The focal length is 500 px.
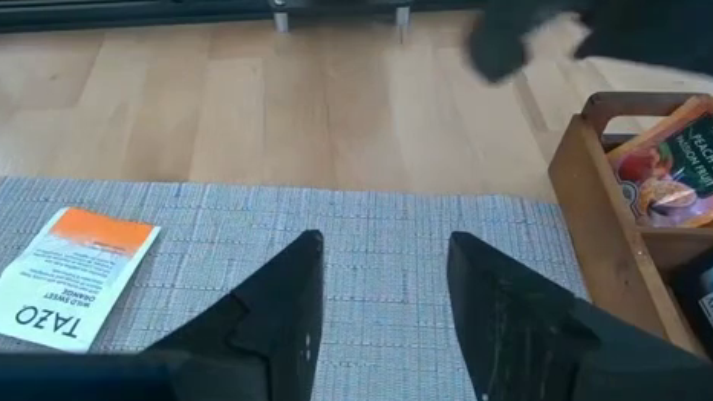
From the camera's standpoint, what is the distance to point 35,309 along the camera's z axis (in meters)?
0.248

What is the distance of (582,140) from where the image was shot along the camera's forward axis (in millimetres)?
268

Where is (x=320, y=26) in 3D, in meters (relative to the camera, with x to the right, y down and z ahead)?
(-0.033, -0.157, 0.442)

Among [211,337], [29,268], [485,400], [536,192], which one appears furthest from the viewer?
[536,192]

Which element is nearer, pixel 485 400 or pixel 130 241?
pixel 485 400

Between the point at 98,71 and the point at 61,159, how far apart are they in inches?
3.90

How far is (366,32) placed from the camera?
1.411ft

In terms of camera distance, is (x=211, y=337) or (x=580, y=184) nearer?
(x=211, y=337)

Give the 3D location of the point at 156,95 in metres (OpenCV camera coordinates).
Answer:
(-0.152, -0.080, 0.370)

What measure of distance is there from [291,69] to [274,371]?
1.168 feet

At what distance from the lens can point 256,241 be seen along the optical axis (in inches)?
11.37

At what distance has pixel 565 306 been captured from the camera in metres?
0.075

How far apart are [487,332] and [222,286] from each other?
206 millimetres

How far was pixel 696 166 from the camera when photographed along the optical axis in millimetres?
250

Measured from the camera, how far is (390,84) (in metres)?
0.386

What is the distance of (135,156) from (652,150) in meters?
0.313

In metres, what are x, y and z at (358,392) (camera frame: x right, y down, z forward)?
(0.001, 0.090, 0.234)

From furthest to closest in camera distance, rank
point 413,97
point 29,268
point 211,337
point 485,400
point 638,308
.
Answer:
point 413,97
point 29,268
point 638,308
point 485,400
point 211,337

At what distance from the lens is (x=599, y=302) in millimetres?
254

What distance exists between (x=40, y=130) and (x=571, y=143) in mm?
352

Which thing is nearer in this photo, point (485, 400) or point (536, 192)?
point (485, 400)

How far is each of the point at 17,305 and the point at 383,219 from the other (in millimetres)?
203

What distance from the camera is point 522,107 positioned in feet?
1.212
